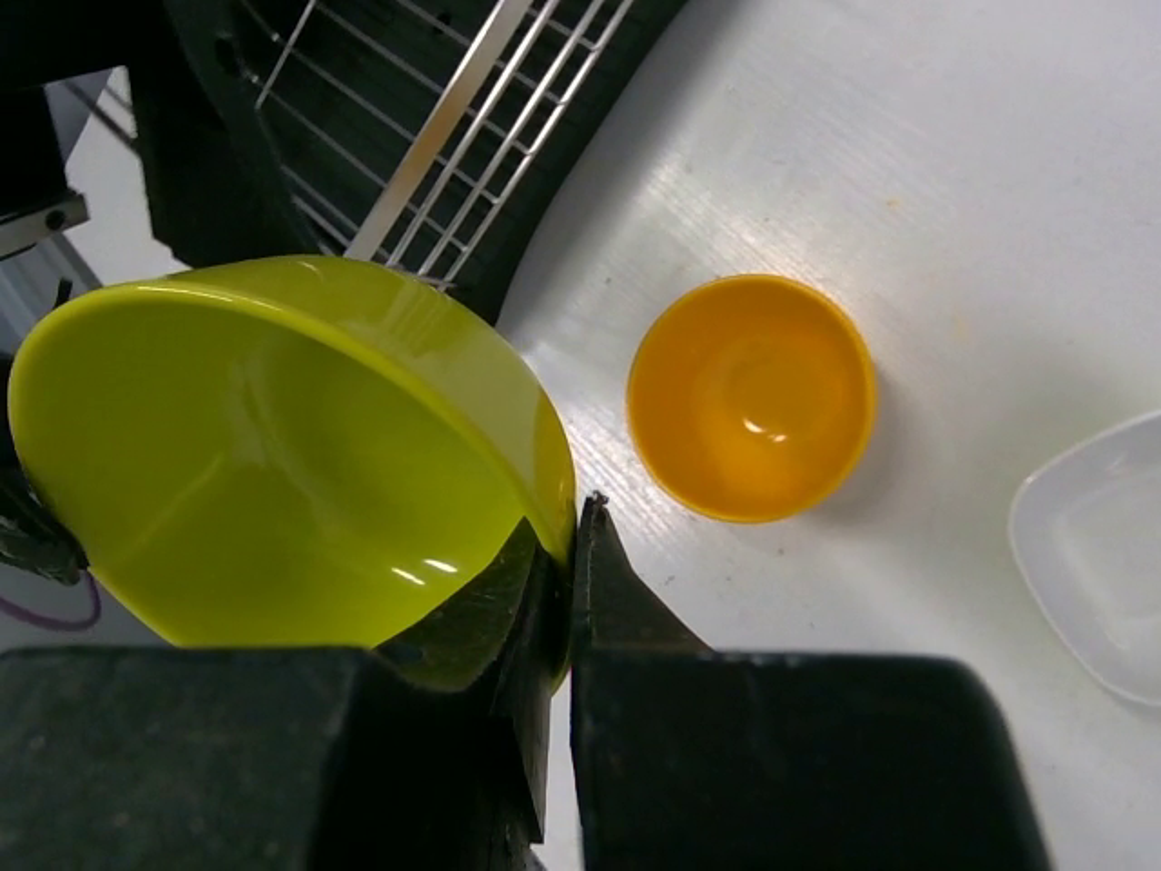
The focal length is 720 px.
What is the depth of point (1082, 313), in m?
0.314
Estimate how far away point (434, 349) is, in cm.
11.3
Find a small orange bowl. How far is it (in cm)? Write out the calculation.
Position in the image: (751, 380)
Edges: (628, 399), (875, 399)
Size in the image = 875 - 628 = 247 px
Physical size ~ 11.0 cm
Distance from the camera = focal length * physical size / size in the image = 720 * 11.0 / 247 = 32.1 cm
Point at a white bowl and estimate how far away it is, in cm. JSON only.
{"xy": [1085, 516], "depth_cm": 31.1}
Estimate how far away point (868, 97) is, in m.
0.353
